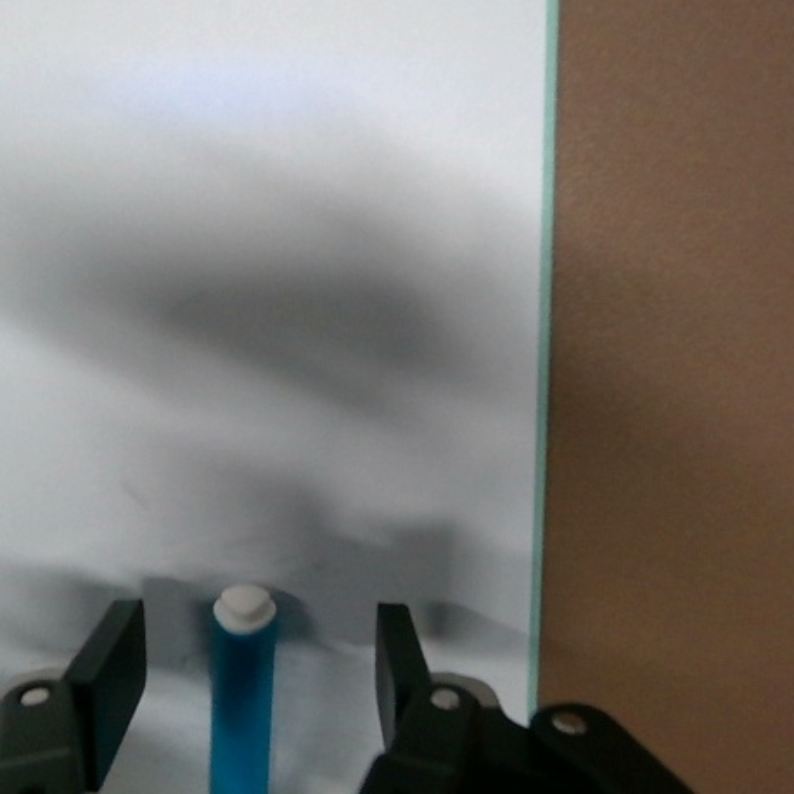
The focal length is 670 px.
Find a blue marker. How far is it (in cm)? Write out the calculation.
Pixel: (244, 633)
Edge pixels: (214, 695), (273, 697)
Size in the image = √((273 - 214)² + (697 - 695)²) = 59 px
True size ≈ 1.4 cm
Depth = focal length · true size / size in the image = 670 · 1.4 / 59 = 15.9 cm
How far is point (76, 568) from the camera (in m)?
0.17
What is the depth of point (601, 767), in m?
0.10
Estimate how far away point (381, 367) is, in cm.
15.4
